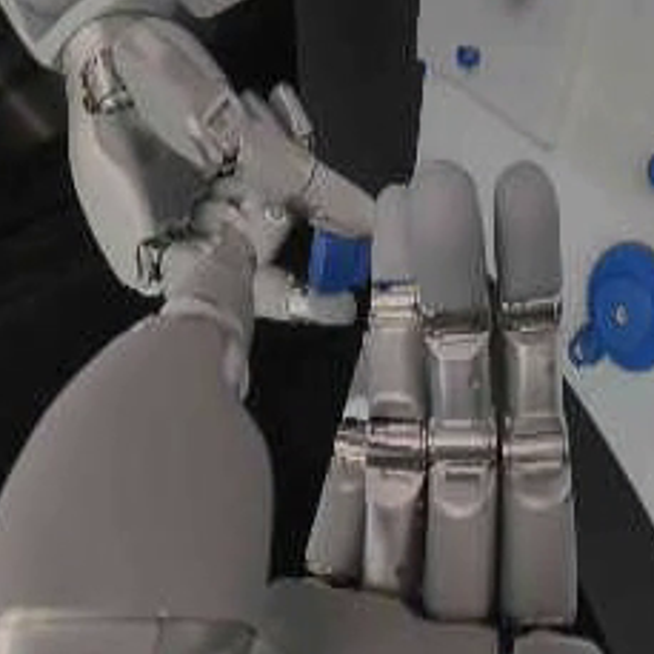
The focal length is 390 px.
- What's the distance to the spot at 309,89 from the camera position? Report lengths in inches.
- About 24.1 in
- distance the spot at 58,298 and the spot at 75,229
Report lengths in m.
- About 0.247 m
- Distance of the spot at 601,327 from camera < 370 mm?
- Yep
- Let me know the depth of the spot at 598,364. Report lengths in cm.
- About 22.7 cm
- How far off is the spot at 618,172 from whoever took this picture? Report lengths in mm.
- About 180 mm
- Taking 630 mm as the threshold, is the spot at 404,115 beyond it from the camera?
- Nope
